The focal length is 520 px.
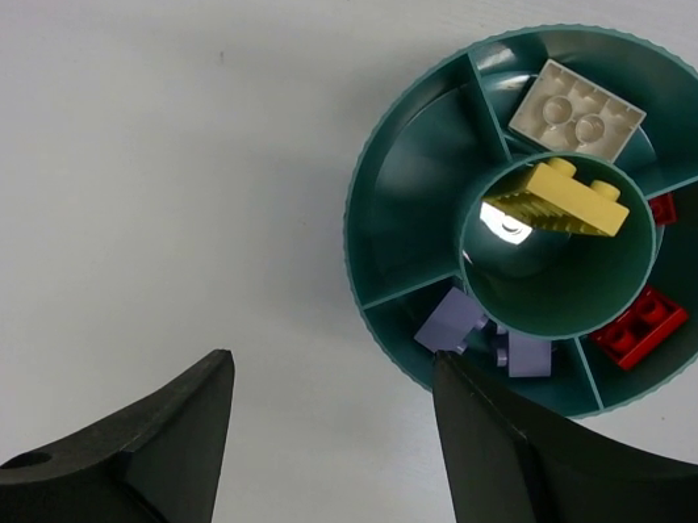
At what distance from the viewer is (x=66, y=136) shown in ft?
1.029

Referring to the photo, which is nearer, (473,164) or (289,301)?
(473,164)

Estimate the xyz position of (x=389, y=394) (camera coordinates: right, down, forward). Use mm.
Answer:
(25, 81, 312)

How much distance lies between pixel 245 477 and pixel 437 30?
0.966 feet

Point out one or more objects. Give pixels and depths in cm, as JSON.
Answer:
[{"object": "dish", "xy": [409, 203], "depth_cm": 26.9}]

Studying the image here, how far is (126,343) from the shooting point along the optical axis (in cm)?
33.2

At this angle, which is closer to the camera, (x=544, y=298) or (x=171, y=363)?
(x=544, y=298)

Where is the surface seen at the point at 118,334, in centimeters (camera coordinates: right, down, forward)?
(-15.0, 4.8, 33.1)

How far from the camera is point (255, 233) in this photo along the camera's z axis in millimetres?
306

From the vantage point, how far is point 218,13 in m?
0.289

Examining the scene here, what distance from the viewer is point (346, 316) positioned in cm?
30.7

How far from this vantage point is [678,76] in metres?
0.186

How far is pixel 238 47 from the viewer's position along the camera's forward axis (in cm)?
29.0

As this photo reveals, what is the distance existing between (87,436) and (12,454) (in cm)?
36.0

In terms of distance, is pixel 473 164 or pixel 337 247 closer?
pixel 473 164

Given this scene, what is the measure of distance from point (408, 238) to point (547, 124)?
0.085 m

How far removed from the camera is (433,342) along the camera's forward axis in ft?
0.797

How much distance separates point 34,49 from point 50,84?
0.071ft
